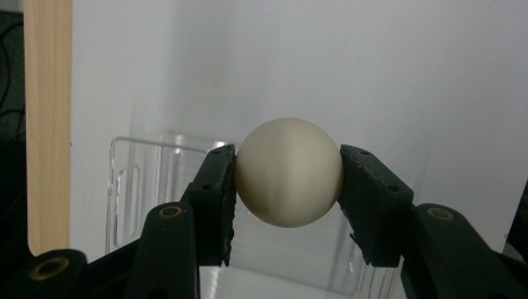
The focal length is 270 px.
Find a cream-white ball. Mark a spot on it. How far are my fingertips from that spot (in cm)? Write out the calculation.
Where the fingertips would meet: at (287, 167), depth ≈ 11.4 cm
Cream-white ball: at (288, 172), depth ≈ 8.0 cm
Forward = object depth − fingertip depth = 8.0 − 11.4 = -3.4 cm
Right of the fingertips ≈ -0.2 cm
Down from the fingertips ≈ -0.1 cm
Straight-line distance = √(forward² + right² + down²) = √((-3.4)² + (-0.2)² + (-0.1)²) = 3.4 cm
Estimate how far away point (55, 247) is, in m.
0.425
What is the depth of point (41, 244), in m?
0.436
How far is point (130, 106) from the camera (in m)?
0.329
